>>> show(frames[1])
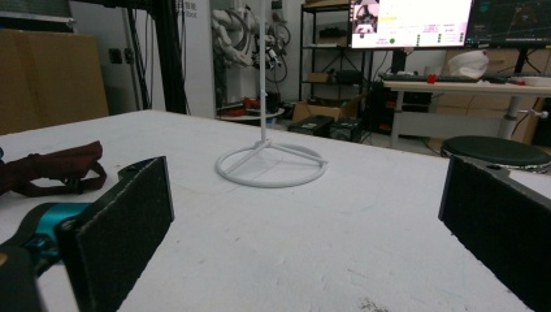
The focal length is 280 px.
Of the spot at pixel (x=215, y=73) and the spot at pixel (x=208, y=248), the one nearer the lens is the spot at pixel (x=208, y=248).
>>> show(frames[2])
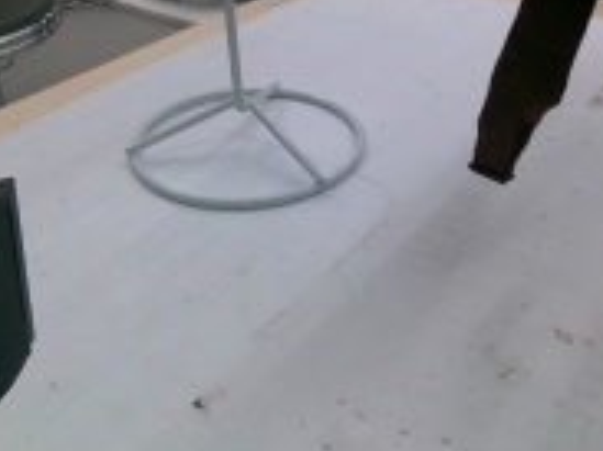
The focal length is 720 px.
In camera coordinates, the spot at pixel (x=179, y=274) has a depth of thirty-three centimetres.
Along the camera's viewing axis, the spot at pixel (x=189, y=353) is twenty-nine centimetres out.
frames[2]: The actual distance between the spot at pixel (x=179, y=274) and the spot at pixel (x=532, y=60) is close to eighteen centimetres.
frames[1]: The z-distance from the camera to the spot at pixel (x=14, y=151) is forty-one centimetres.
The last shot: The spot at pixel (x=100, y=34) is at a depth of two hundred thirty-three centimetres.
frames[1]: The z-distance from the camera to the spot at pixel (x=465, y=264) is nineteen centimetres.
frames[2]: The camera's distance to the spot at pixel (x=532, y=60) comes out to twenty-three centimetres.
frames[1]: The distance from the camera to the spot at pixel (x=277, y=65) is three hundred fifty centimetres.
